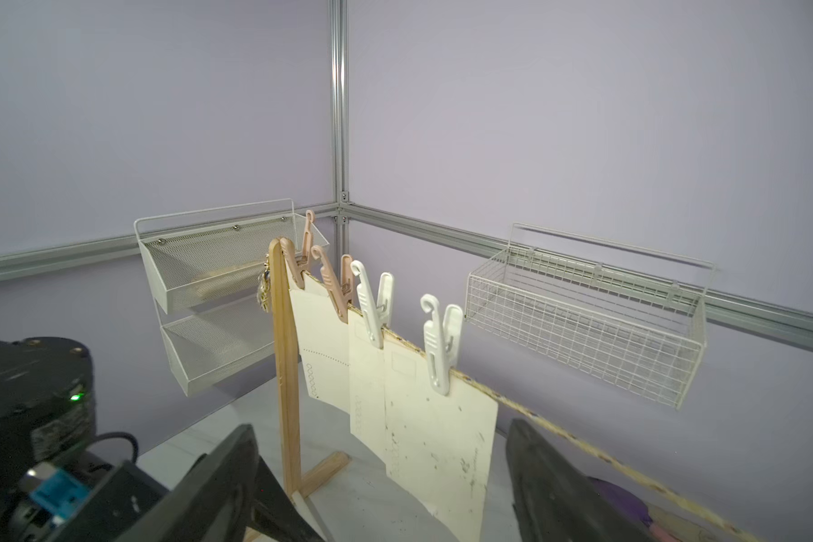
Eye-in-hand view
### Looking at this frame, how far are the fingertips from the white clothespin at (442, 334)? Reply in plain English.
Something like 10.2 centimetres.

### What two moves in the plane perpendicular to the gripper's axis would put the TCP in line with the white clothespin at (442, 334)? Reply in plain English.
It's 3.9 centimetres right and 3.2 centimetres down in the gripper's frame.

